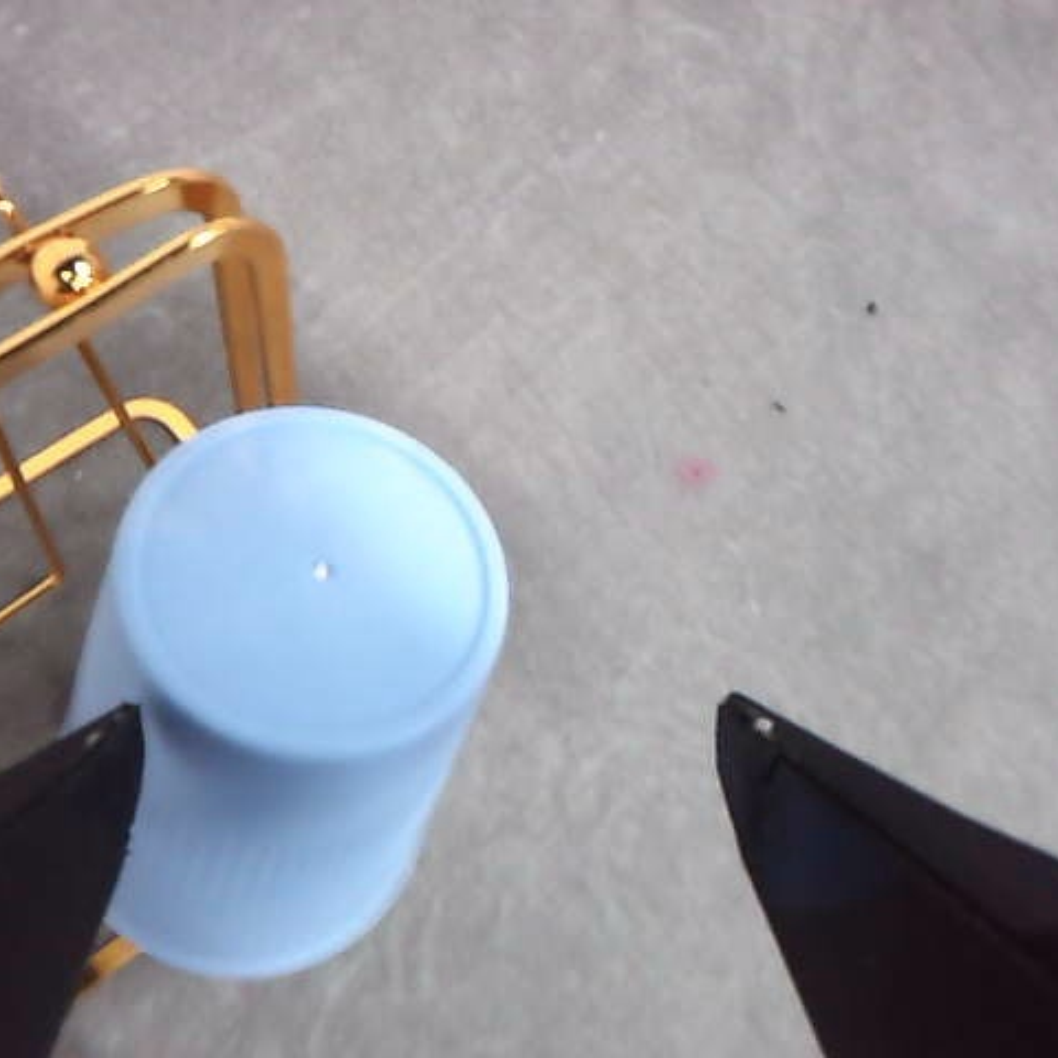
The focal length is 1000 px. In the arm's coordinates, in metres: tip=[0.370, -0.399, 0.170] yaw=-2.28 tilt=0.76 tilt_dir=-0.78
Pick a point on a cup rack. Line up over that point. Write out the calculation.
Cup rack: pixel (1, 265)
Where the gripper would land: (431, 734)
Gap right in the picture ≈ -0.055 m
Gap up in the picture ≈ 0.052 m
Picture right, in the arm's axes = (cos(yaw), sin(yaw)) = (cos(-2.28), sin(-2.28)) = (-0.651, -0.759)
Picture up, in the arm's axes = (-sin(yaw), cos(yaw)) = (0.759, -0.651)
Move = gap right × picture right + gap up × picture up = -0.055 × (-0.651, -0.759) + 0.052 × (0.759, -0.651) = (0.075, 0.008) m
Goal = tip + move = (0.370, -0.399) + (0.075, 0.008) = (0.445, -0.391) m
Distance to move = √(0.075² + 0.008²) = 0.075 m
Lined up before the move (within 0.02 m)? 0.075 ≥ 0.02, so no
